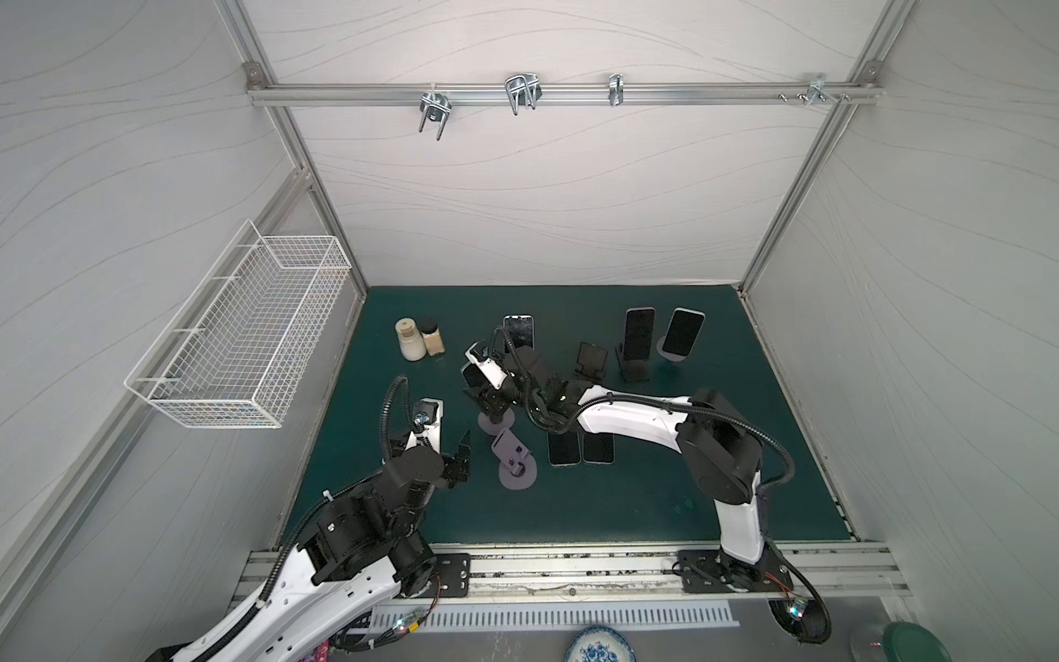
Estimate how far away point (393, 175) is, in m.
0.981
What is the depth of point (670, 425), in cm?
52.6
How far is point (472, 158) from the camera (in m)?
0.947
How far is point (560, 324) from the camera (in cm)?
97.1
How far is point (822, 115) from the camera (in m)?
0.899
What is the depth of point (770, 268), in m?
1.188
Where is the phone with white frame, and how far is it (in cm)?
(683, 331), 96.4 cm
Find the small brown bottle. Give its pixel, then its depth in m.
(431, 333), 1.015 m
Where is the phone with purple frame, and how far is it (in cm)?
(635, 318), 97.4 cm
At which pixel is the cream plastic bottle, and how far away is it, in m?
(413, 348), 1.053 m
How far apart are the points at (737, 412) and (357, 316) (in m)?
1.059
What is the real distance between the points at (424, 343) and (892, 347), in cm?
100.9
